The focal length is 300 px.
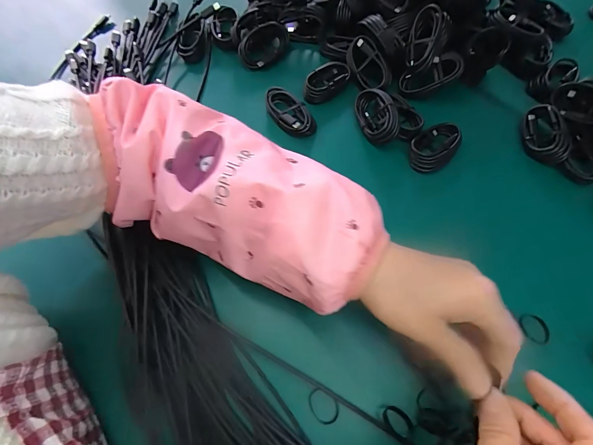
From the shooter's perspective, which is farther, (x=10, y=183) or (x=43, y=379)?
(x=43, y=379)

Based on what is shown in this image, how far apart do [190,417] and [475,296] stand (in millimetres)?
230

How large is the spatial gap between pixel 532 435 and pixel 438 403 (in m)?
0.083

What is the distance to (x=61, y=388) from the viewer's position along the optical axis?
21.6 cm

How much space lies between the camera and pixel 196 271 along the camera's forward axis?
29.6 centimetres

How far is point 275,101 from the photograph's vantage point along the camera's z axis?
15.38 inches

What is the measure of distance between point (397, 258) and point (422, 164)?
19.3cm

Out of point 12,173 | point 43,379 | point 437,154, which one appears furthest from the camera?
point 437,154

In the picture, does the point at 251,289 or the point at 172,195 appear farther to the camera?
the point at 251,289

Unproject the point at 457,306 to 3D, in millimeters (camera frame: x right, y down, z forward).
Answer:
(99, 52, 187)

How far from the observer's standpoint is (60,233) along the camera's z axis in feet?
0.823

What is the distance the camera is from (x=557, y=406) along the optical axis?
0.178 metres

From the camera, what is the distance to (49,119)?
0.191 m

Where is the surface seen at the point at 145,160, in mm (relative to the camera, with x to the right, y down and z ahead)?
(-109, -45, 218)

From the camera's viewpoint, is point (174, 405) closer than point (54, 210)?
No

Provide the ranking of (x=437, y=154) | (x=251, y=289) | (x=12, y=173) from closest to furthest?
(x=12, y=173) < (x=251, y=289) < (x=437, y=154)

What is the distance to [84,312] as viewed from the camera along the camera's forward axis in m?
0.306

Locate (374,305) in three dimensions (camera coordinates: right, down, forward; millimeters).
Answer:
(52, 56, 202)

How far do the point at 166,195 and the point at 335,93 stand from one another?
0.284 meters

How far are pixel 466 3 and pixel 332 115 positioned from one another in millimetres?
237

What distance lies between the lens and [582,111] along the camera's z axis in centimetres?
38.0

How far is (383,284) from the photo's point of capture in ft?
0.638

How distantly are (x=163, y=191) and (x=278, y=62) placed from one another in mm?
308
